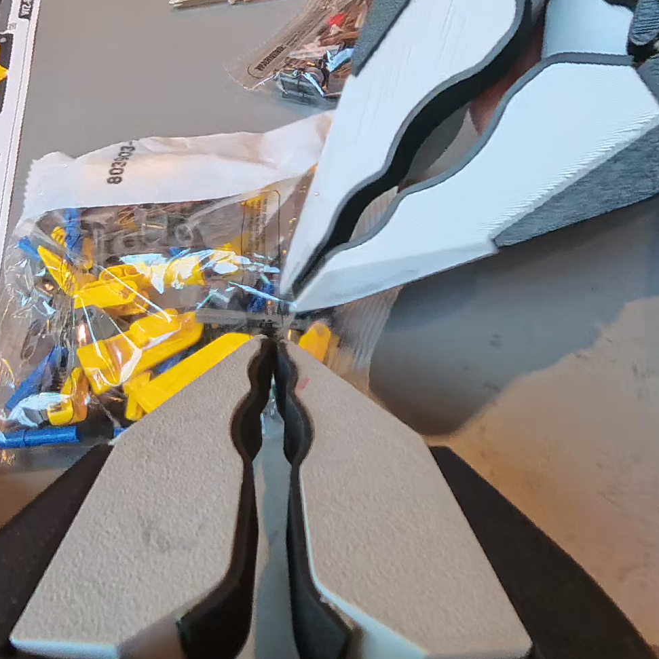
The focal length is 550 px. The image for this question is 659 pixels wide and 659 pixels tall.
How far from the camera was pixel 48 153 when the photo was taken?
0.221 meters

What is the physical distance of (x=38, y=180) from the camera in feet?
0.589

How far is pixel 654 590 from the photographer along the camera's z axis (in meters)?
0.151

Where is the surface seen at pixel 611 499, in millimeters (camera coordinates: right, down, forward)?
(80, 51, 163)

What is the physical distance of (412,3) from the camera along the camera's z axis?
0.480 feet

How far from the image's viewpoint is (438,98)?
0.482ft

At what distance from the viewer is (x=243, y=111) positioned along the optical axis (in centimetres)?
23.6

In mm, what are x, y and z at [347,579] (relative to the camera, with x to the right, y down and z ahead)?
(2, 34, 69)

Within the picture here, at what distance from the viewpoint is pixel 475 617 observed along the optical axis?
0.066m

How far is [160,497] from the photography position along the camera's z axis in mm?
80

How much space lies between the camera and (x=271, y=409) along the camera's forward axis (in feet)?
0.533
